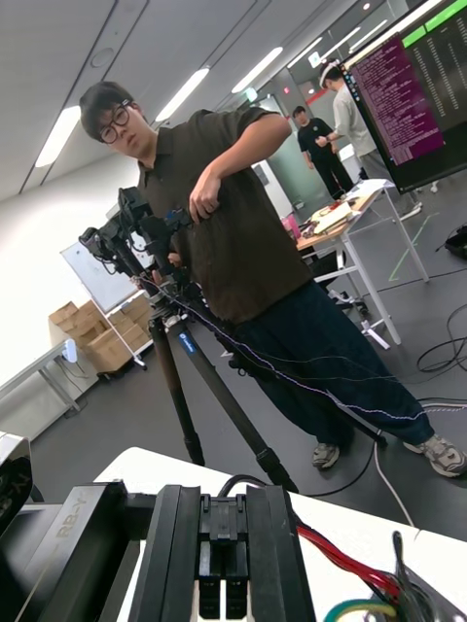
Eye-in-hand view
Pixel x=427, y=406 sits 161.6 centimetres from the camera.
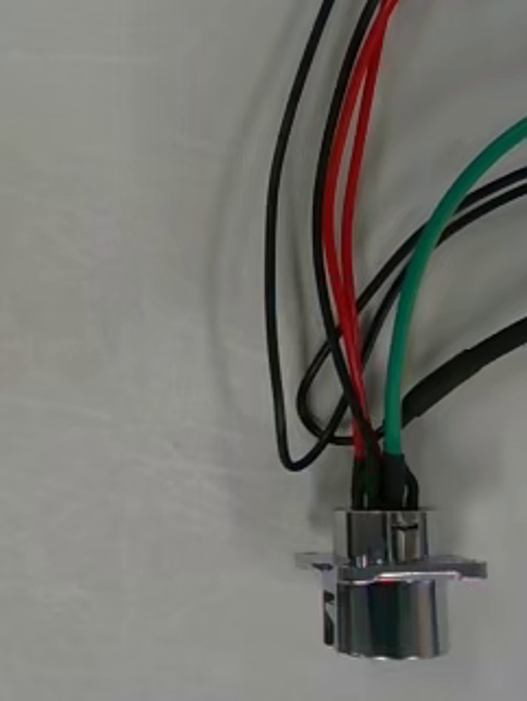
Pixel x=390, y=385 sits 17.5 centimetres from the camera.
